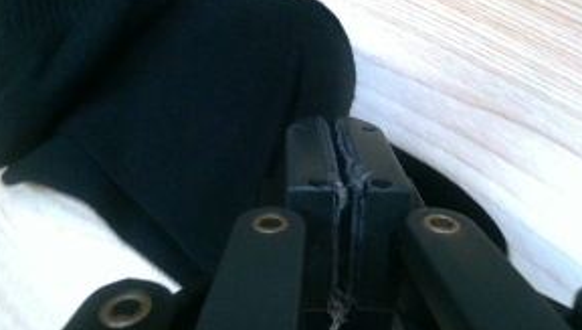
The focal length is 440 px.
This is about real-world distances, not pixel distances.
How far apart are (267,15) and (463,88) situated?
79 mm

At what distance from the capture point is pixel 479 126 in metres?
0.157

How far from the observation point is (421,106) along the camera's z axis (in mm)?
160

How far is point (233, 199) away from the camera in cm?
15.0

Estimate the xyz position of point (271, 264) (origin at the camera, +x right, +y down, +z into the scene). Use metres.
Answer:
(-0.003, 0.014, 0.065)

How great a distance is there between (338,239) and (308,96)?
0.079 metres

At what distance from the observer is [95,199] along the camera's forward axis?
6.32 inches

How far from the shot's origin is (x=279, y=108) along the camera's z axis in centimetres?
15.7

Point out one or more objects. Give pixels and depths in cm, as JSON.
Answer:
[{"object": "sock", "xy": [180, 84], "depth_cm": 16.9}]

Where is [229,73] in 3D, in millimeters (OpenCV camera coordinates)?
(-24, -35, 166)

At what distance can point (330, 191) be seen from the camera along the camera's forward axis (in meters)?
0.081

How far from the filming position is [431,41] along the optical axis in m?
0.167

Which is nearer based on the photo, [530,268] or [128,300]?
[128,300]

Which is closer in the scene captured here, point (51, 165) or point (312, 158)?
point (312, 158)

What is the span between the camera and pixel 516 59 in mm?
162

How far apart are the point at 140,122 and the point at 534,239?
0.473ft

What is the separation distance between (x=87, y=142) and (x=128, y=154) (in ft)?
0.057

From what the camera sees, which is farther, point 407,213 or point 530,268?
point 530,268
